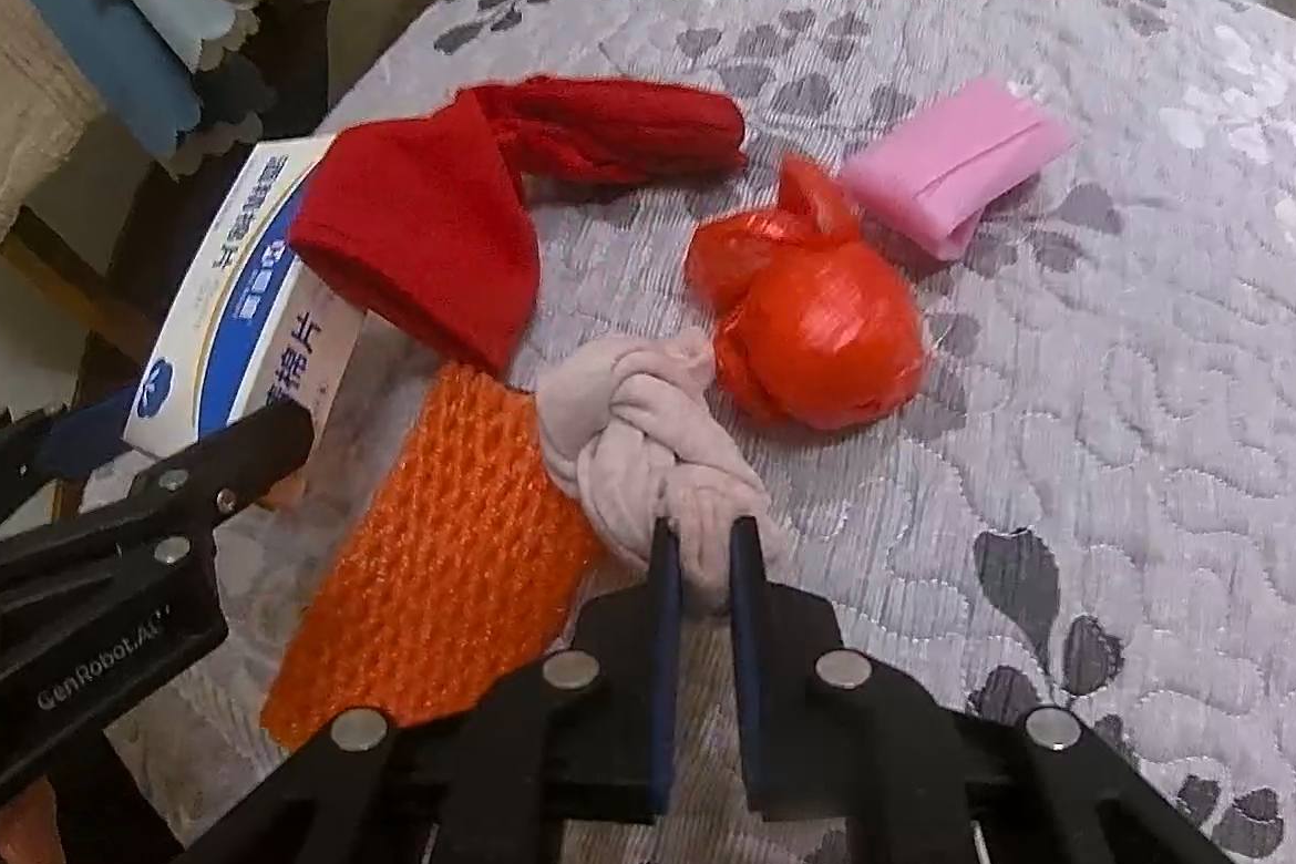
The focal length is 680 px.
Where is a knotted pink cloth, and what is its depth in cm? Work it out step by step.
Pixel: (656, 435)
Edge pixels: (579, 503), (735, 444)
Size in pixels = sqrt((735 - 579)^2 + (503 - 444)^2) = 167 px
Real size: about 3.5 cm
Distance = focal length * real size / size in pixels = 680 * 3.5 / 167 = 14.3 cm
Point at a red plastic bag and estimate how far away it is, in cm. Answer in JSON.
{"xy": [811, 325], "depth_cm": 16.0}
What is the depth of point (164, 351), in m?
0.146
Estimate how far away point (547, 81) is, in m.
0.221
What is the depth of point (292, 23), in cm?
147.2
